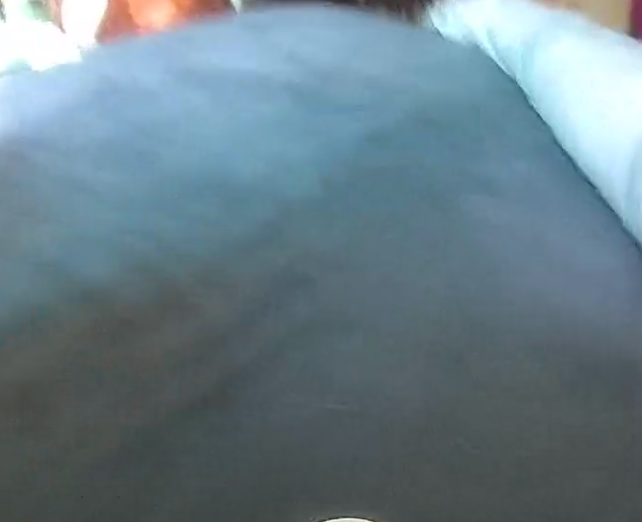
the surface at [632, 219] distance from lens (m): 0.333
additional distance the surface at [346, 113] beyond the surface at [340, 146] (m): 0.079
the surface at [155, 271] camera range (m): 0.305
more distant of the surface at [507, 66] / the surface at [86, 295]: surface at [507, 66]
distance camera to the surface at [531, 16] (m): 0.688
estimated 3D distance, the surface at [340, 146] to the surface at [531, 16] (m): 0.413
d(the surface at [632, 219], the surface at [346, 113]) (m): 0.289
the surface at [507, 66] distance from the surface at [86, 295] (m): 0.549
